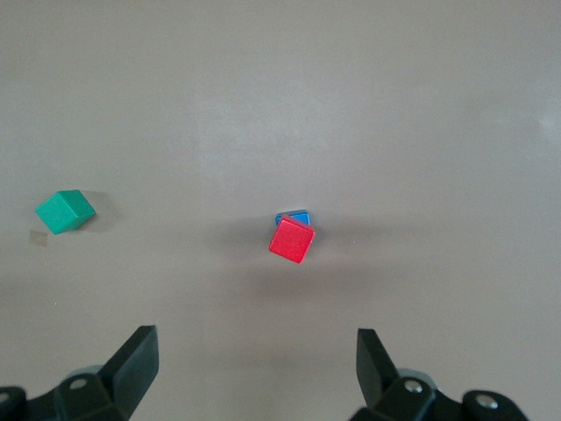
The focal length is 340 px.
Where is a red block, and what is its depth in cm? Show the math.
Position in the image: (293, 237)
Edge pixels: (284, 257), (299, 222)
Size in the image = sqrt((299 - 284)^2 + (257 - 222)^2) = 38 px
Physical size ≈ 5.2 cm
Distance = focal length * physical size / size in the image = 340 * 5.2 / 38 = 46.5 cm
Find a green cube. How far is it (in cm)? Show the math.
Position in the image: (67, 210)
Edge pixels: (53, 196), (77, 227)
Size in the image = sqrt((77 - 53)^2 + (227 - 196)^2) = 39 px
Physical size ≈ 5.9 cm
Distance = focal length * physical size / size in the image = 340 * 5.9 / 39 = 51.4 cm
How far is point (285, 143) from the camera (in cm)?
53.8
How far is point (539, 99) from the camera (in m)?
0.52
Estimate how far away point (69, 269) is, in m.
0.57
